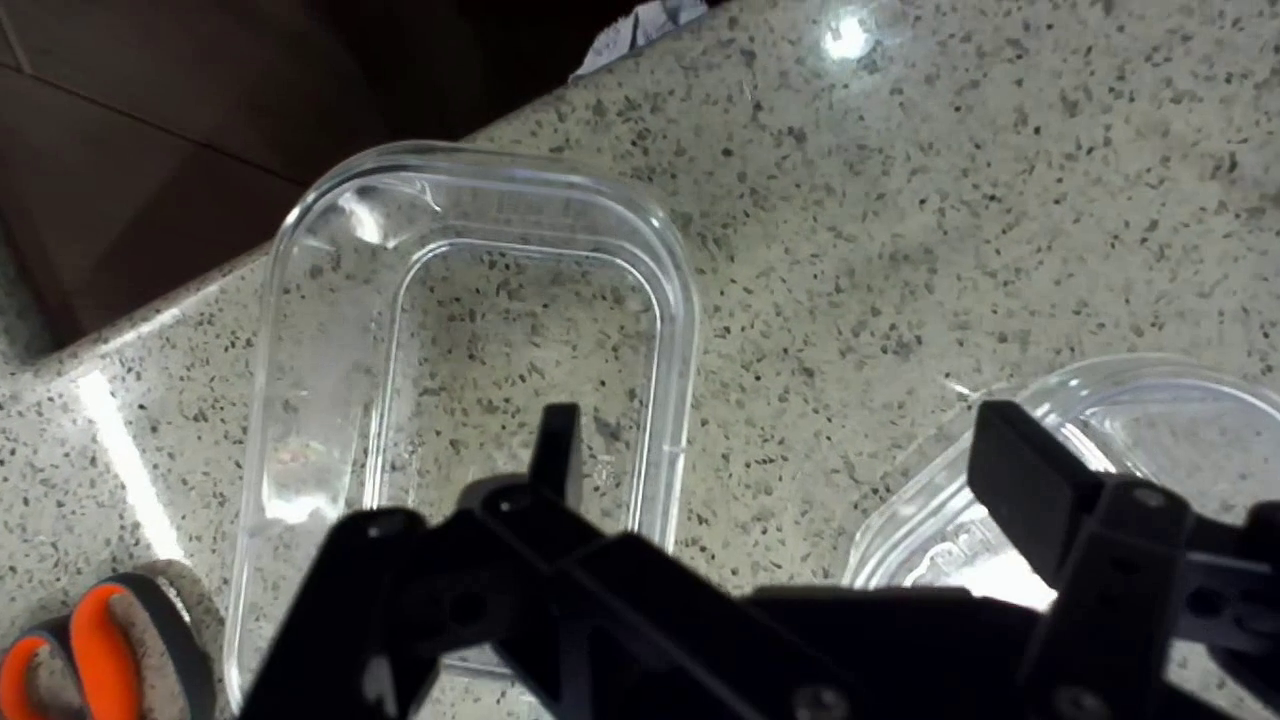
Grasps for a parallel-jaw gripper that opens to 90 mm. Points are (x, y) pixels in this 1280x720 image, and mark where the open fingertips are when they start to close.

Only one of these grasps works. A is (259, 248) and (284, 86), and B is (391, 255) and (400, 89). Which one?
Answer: B

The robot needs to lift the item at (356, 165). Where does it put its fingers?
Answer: [[397, 120], [411, 225]]

